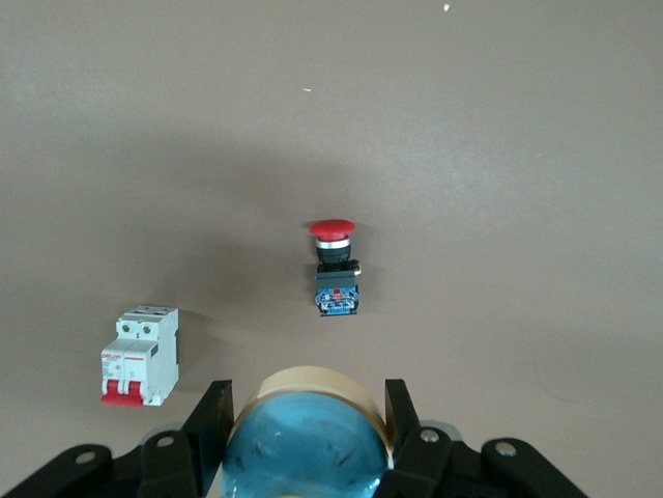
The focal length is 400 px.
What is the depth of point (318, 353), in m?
0.377
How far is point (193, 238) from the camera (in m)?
0.358
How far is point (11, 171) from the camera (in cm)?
34.8
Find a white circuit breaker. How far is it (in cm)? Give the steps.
Position in the image: (139, 362)
Edges: (139, 307), (139, 406)
Size in pixels = 406 − 307 = 99 px
Actual size ≈ 8.5 cm
Distance = focal length × actual size / size in pixels = 400 × 8.5 / 99 = 34.3 cm
